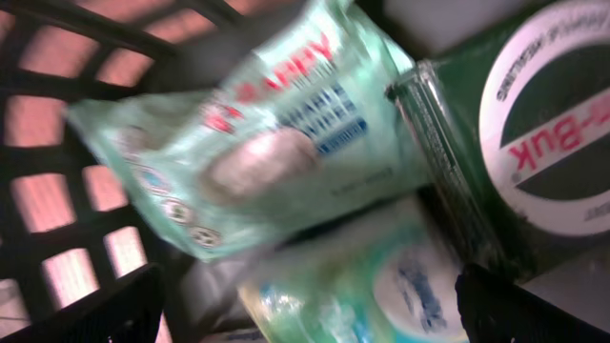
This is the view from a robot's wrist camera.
To center the teal pouch at <246, 160> on the tool axis, the gripper moves 19mm to the left and 31mm up.
In the camera picture, the jaws need to travel toward the round label at <545, 101> by going up.
Along where the gripper points, the separation between its tips and the teal pouch at <246, 160> is 22mm.
Horizontally, the round label at <545, 101> is offset from the gripper to the right.
